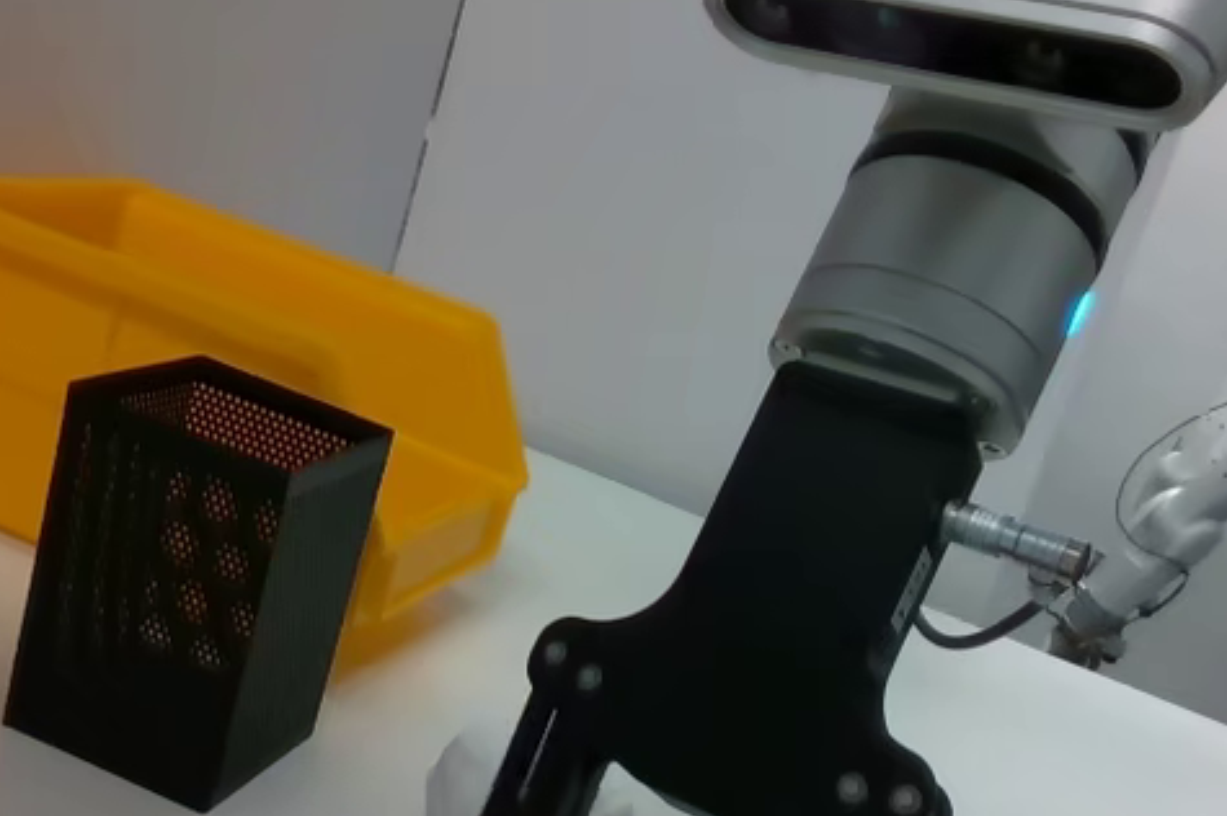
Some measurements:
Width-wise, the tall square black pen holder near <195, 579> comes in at 9.8 cm.
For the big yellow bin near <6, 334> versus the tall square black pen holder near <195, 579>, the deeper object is the big yellow bin.
